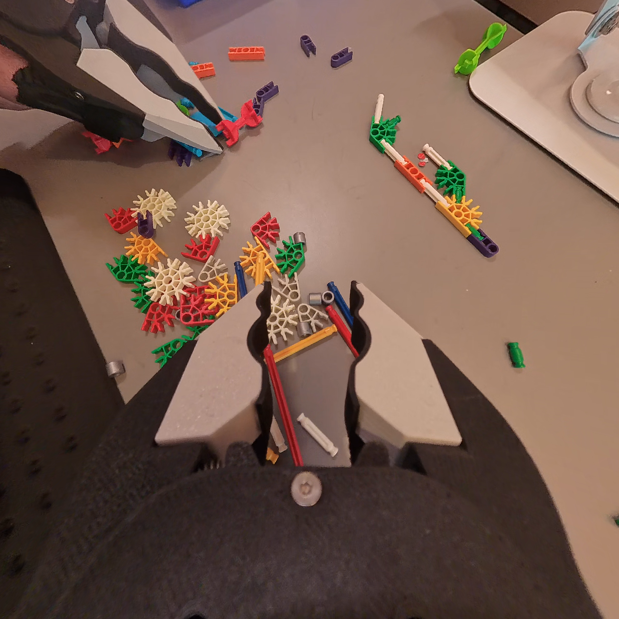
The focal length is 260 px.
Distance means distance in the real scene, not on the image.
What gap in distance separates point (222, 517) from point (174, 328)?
0.596 feet

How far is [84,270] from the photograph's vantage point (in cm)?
22.0

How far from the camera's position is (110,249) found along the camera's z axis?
0.225m

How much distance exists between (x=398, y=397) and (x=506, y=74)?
34.9cm

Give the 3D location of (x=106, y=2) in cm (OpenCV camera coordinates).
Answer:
(-13.8, -20.8, 17.6)

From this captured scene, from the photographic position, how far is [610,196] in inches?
8.43

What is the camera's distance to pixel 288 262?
0.206 metres

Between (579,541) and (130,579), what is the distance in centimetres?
24.0

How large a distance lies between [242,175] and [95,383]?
205mm

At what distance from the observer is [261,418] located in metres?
0.073

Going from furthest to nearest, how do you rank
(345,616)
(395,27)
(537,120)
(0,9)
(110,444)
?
(395,27) → (537,120) → (0,9) → (110,444) → (345,616)

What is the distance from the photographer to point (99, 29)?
189 millimetres

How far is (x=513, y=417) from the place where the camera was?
17.4 centimetres

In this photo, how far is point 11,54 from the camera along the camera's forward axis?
0.168 meters

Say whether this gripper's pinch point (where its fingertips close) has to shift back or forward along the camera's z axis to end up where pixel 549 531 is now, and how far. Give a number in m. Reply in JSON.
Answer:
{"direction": "back", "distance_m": 0.105}

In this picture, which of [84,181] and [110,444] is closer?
[110,444]

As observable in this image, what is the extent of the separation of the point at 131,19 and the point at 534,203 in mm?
338

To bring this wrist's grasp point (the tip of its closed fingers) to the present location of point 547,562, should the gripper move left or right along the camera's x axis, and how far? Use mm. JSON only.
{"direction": "right", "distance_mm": 40}

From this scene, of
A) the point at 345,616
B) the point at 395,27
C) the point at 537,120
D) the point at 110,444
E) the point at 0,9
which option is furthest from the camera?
the point at 395,27

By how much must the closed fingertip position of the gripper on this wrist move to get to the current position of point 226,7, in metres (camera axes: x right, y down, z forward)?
(-0.098, -0.339, 0.152)

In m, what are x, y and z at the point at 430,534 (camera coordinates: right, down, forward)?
(0.020, 0.038, 0.044)

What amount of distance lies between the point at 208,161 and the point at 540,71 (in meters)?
0.329

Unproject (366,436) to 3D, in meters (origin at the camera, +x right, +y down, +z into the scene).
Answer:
(0.016, 0.035, 0.073)

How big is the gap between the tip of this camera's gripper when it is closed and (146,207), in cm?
17.9

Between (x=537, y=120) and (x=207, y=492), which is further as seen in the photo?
(x=537, y=120)

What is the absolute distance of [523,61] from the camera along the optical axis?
254mm

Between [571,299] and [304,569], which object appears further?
[571,299]
